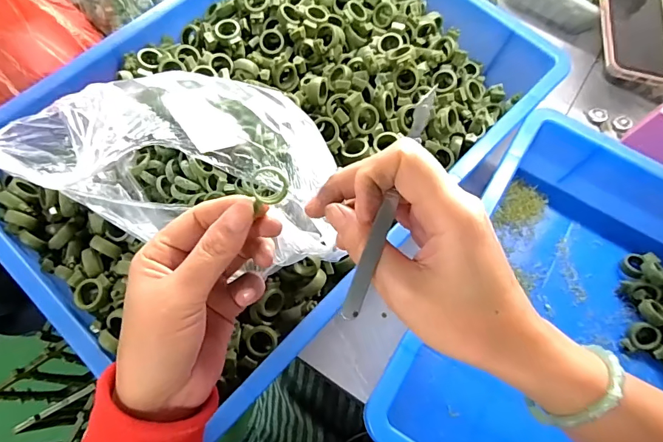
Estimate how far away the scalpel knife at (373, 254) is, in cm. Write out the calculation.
Edge pixels: (394, 191), (346, 319)
Actual size across the view ≈ 7.0 cm
Apparent size = √((394 - 346)² + (319 - 191)²) = 137 px
Focal length ≈ 420 px
Distance = focal length · actual size / apparent size = 420 · 7.0 / 137 = 21.5 cm
